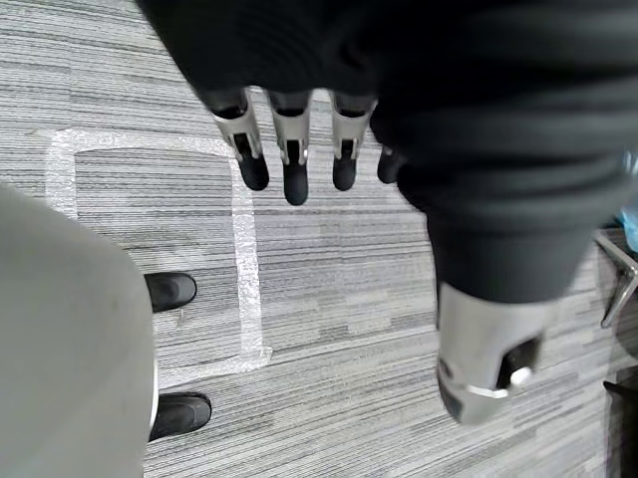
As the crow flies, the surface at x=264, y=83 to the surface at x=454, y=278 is 2.5 inches.
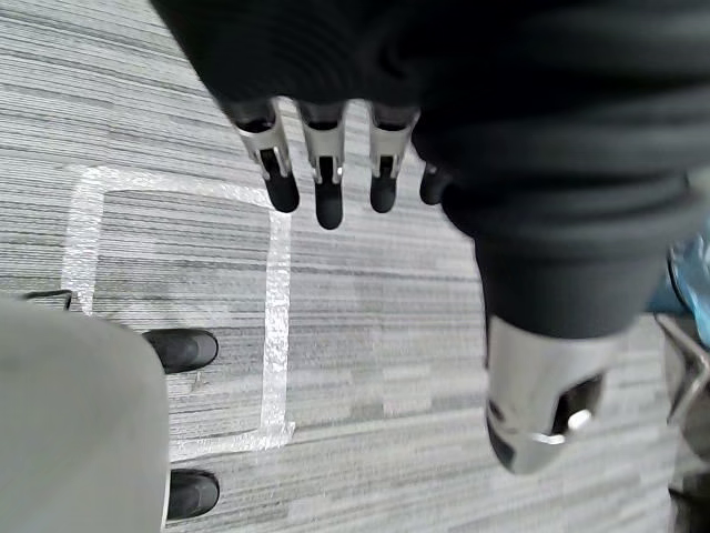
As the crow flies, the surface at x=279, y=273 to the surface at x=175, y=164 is 9.2 inches.
